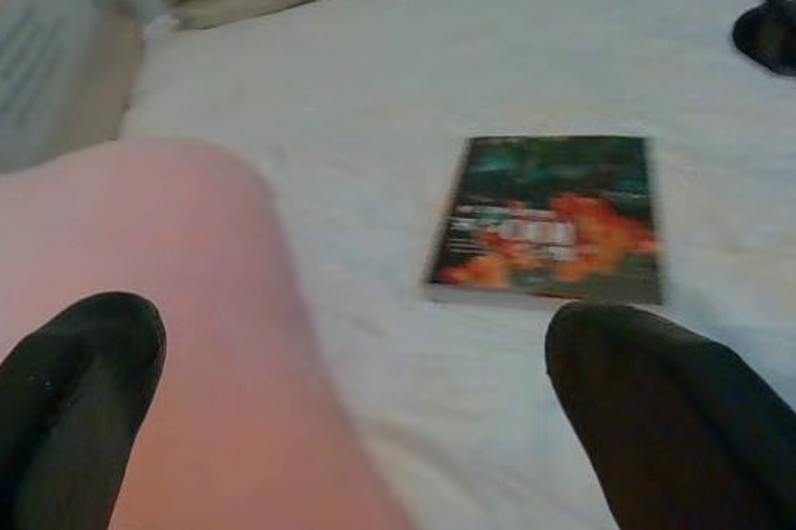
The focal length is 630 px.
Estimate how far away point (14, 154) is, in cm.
61.9
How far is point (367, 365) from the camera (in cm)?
39.6
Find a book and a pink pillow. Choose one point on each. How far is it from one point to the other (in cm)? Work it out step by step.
Book: pixel (551, 214), depth ≈ 46.1 cm
Pink pillow: pixel (256, 519), depth ≈ 21.5 cm
Difference across the image ≈ 23.1 cm
Depth difference = 46.1 − 21.5 = 24.6 cm
Total distance = √(difference across the image² + depth difference²) = √(23.1² + 24.6²) = 33.7 cm
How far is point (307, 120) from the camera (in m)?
0.718
